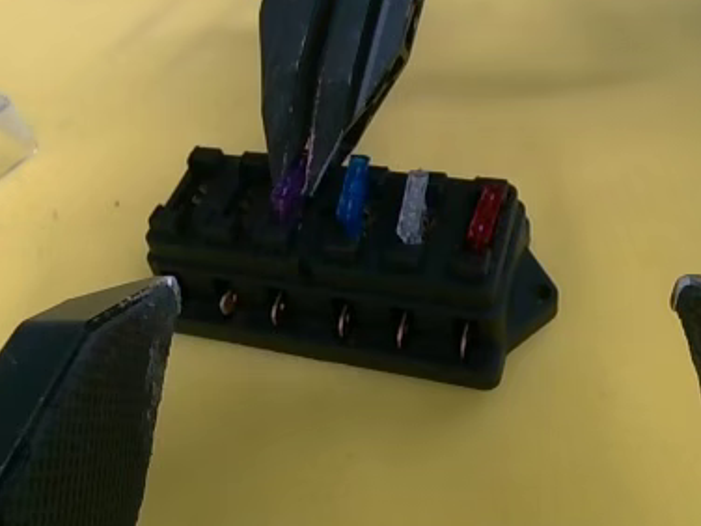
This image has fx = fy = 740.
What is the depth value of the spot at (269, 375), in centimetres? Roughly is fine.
19

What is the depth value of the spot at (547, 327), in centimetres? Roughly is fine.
18

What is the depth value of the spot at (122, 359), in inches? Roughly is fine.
3

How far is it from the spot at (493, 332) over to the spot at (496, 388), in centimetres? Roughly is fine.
2

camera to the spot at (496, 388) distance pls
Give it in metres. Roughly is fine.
0.17

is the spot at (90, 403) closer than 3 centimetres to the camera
no

